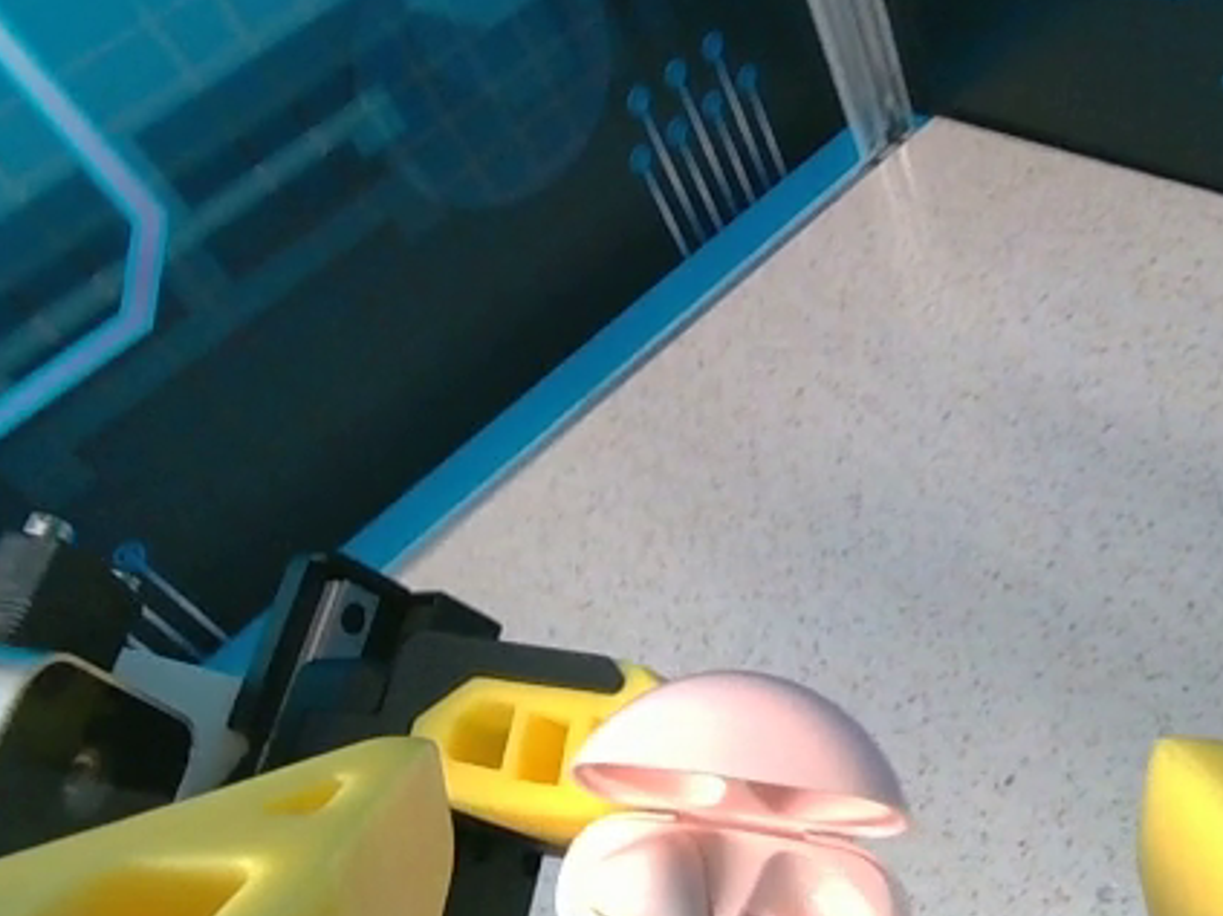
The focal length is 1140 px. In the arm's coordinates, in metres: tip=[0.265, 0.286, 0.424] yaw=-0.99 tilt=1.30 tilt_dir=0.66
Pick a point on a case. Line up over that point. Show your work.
Case: pixel (730, 885)
Where the gripper would land: below the picture
Gap right in the picture ≈ -0.027 m
Gap up in the picture ≈ 0.021 m
Picture right, in the arm's axes = (cos(yaw), sin(yaw)) = (cos(-0.99), sin(-0.99)) = (0.549, -0.836)
Picture up, in the arm's axes = (-sin(yaw), cos(yaw)) = (0.836, 0.549)
Move = gap right × picture right + gap up × picture up = -0.027 × (0.549, -0.836) + 0.021 × (0.836, 0.549) = (0.003, 0.034) m
New position = tip + move = (0.265, 0.286) + (0.003, 0.034) = (0.268, 0.320) m
Distance to move = √(0.003² + 0.034²) = 0.034 m
Lined up already (within 0.02 m)? 0.034 ≥ 0.02, so no
